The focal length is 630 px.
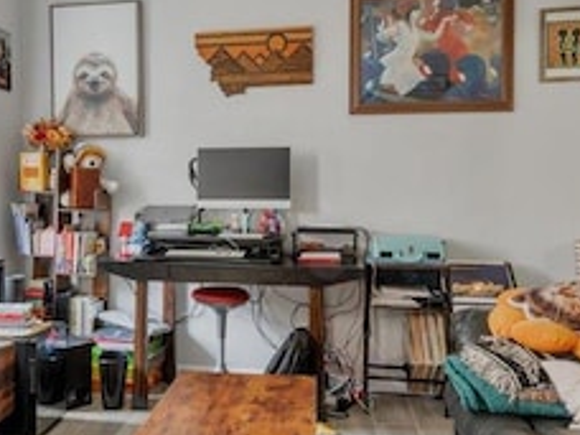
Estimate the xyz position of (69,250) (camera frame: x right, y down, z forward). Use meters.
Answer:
(-1.36, 0.20, 3.71)

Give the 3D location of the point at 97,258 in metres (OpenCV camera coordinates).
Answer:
(-1.19, 0.24, 3.74)

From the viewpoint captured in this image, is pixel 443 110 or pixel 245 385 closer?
pixel 245 385

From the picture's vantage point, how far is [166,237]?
141 inches

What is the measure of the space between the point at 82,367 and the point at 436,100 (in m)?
2.54

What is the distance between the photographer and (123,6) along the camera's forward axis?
3883 mm

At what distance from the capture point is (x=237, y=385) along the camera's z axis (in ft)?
7.59

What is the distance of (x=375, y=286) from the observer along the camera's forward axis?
3.66 meters

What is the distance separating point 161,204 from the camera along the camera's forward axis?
13.0ft

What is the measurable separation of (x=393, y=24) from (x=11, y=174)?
2.55 metres

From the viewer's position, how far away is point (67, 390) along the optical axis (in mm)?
3329

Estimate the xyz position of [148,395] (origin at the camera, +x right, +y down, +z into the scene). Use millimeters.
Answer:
(-823, 996, 3530)

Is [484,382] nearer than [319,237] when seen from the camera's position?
Yes

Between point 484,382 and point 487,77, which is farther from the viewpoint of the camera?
point 487,77

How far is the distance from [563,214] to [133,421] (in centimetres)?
266

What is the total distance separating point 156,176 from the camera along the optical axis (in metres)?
3.96

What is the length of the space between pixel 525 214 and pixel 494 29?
1093 mm

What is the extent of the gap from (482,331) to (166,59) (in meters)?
2.46

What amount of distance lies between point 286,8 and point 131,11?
3.24 feet

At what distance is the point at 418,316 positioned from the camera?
147 inches

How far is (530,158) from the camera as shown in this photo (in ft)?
12.7
